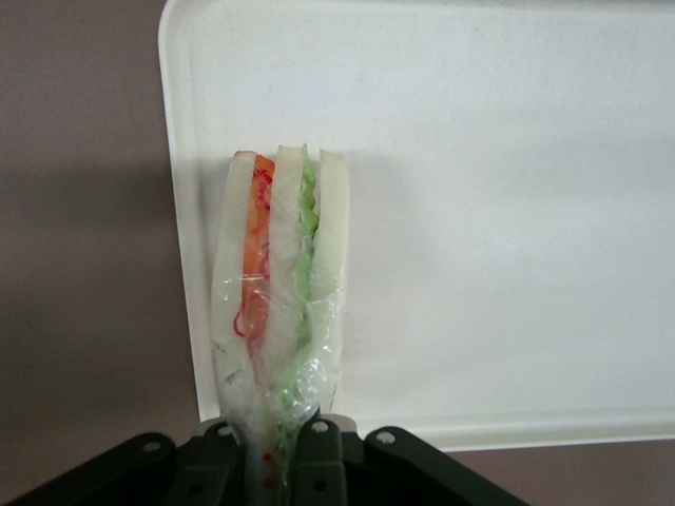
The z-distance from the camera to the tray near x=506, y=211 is 0.23 meters.
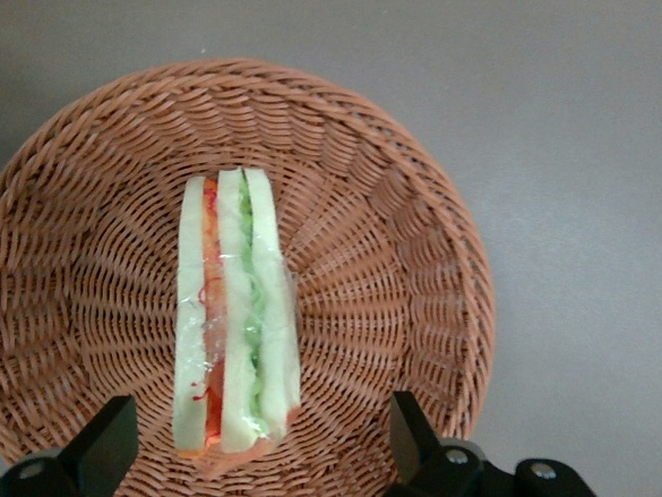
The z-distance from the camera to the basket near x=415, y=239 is 0.26 meters.
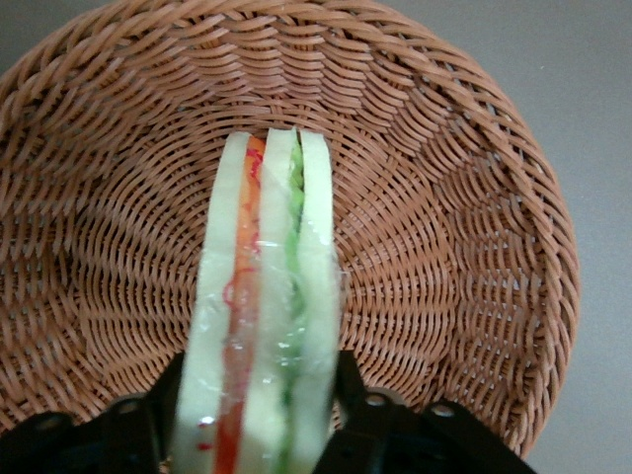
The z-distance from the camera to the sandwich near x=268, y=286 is 0.15 meters.
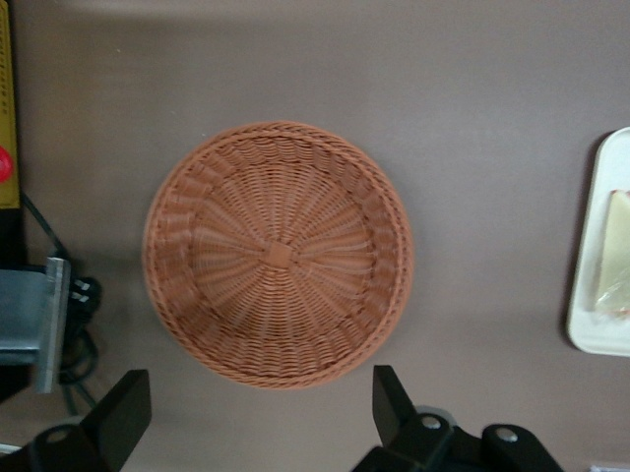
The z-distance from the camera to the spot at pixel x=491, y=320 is 0.47 meters.
